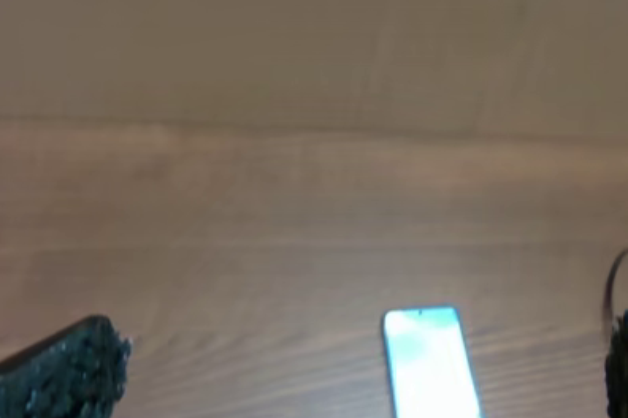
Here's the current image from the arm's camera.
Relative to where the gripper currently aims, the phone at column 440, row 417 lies 2.3 inches to the right and 12.7 inches down.
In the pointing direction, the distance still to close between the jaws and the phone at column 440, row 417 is 9.2 inches.
